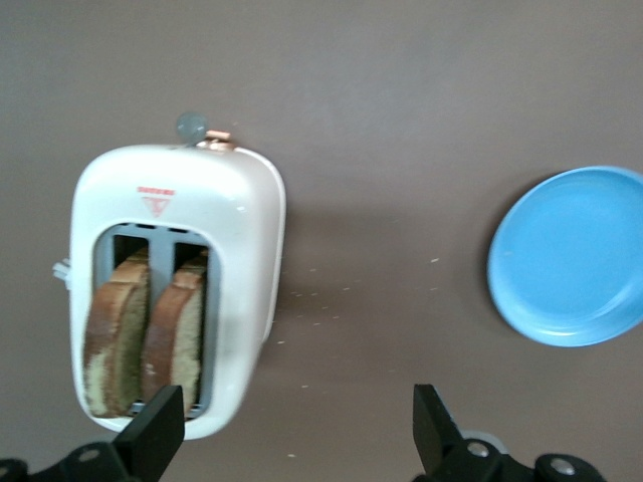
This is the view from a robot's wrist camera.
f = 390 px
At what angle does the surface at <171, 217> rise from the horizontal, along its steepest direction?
~4°
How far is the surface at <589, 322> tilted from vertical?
~63°
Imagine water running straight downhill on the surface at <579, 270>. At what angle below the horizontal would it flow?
~1°
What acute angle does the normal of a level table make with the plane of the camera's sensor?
~77°
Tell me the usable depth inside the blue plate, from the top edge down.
~0.016 m
